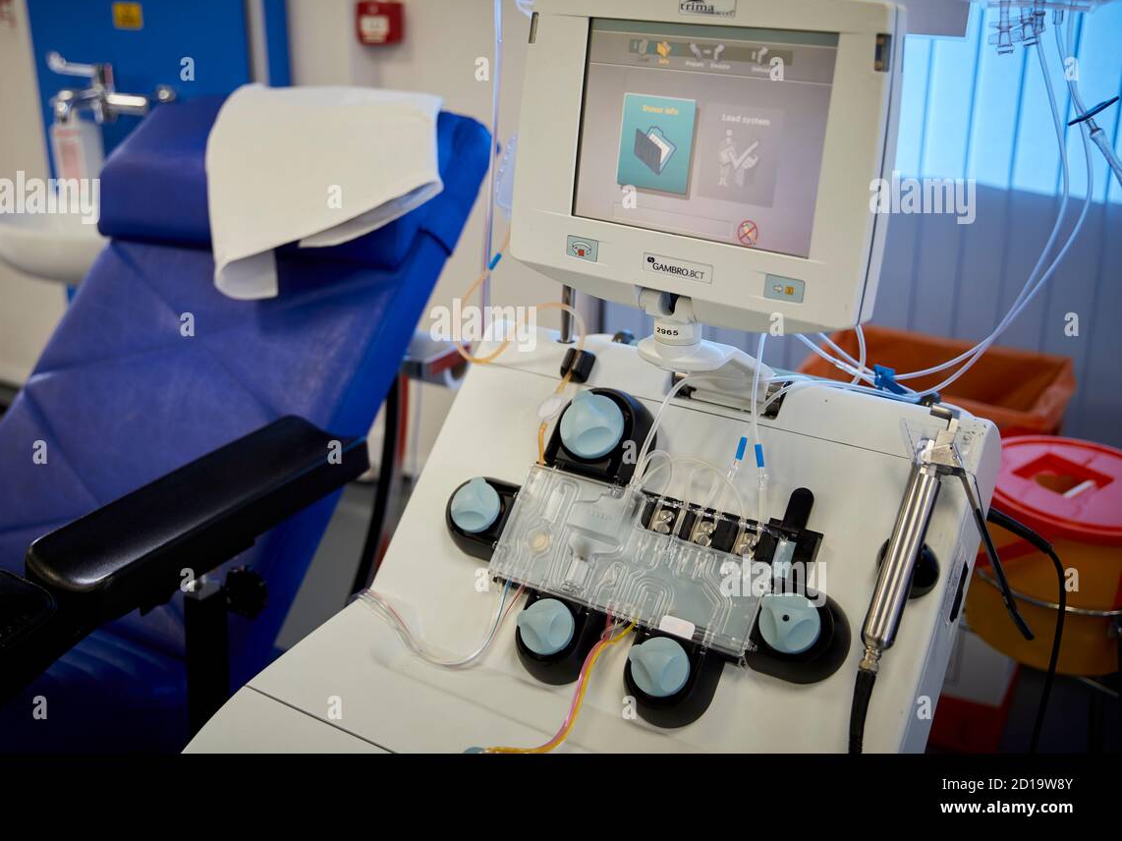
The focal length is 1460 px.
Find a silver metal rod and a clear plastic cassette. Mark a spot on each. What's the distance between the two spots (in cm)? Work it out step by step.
Silver metal rod: at (901, 559), depth: about 109.0 cm
Clear plastic cassette: at (631, 557), depth: about 119.1 cm
Offset in the image plane: about 19.2 cm
Depth offset = 119.1 - 109.0 = 10.1 cm
Straight-line distance = sqrt(offset in the image plane^2 + depth offset^2) = sqrt(19.2^2 + 10.1^2) = 21.7 cm
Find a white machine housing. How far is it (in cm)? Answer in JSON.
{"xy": [730, 265], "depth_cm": 113.1}
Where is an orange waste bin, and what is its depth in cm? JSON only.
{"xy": [981, 387], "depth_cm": 223.3}
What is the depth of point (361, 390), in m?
1.701
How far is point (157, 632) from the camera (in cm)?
161.2
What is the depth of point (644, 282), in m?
1.171
